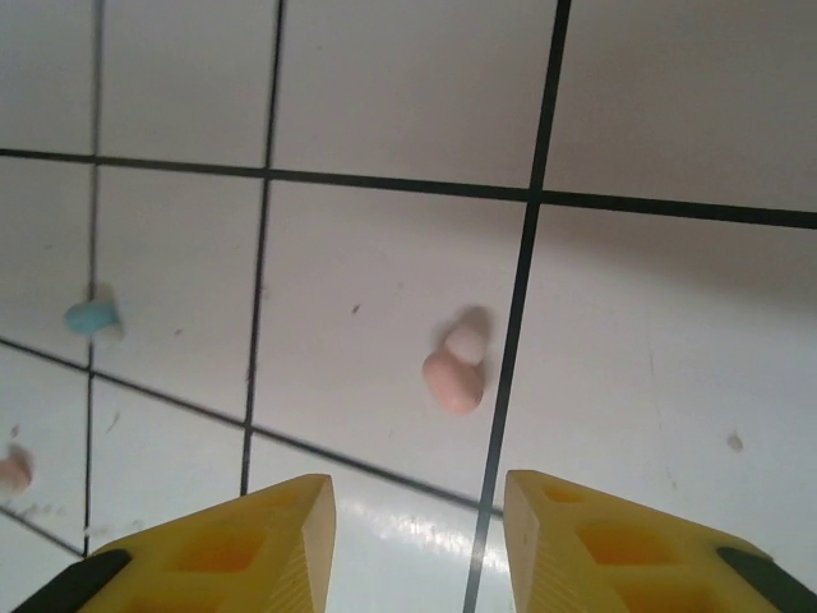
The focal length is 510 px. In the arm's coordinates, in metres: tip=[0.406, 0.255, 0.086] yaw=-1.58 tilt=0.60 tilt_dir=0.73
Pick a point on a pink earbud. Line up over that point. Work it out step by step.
Pink earbud: at (453, 376)
Spot straight below the gripper: (513, 413)
Offset right in the image ≈ -0.014 m
Offset up in the image ≈ 0.013 m
Image right, in the arm's axes = (cos(yaw), sin(yaw)) = (cos(-1.58), sin(-1.58)) = (-0.009, -1.000)
Image up, in the arm's axes = (-sin(yaw), cos(yaw)) = (1.000, -0.009)
Move = offset right · image right + offset up · image up = -0.014 · (-0.009, -1.000) + 0.013 · (1.000, -0.009) = (0.013, 0.014) m
Target = tip + move = (0.406, 0.255) + (0.013, 0.014) = (0.419, 0.269) m
Length of the move = √(0.013² + 0.014²) = 0.019 m
Lined up to begin with (within 0.02 m)? 0.019 < 0.02, so yes
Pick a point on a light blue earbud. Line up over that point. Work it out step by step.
Light blue earbud: at (89, 316)
Spot straight below the gripper: (513, 413)
Offset right in the image ≈ -0.185 m
Offset up in the image ≈ 0.031 m
Image right, in the arm's axes = (cos(yaw), sin(yaw)) = (cos(-1.58), sin(-1.58)) = (-0.009, -1.000)
Image up, in the arm's axes = (-sin(yaw), cos(yaw)) = (1.000, -0.009)
Move = offset right · image right + offset up · image up = -0.185 · (-0.009, -1.000) + 0.031 · (1.000, -0.009) = (0.033, 0.185) m
Target = tip + move = (0.406, 0.255) + (0.033, 0.185) = (0.439, 0.440) m
Length of the move = √(0.033² + 0.185²) = 0.188 m
Lined up to begin with (within 0.02 m)? 0.188 ≥ 0.02, so no
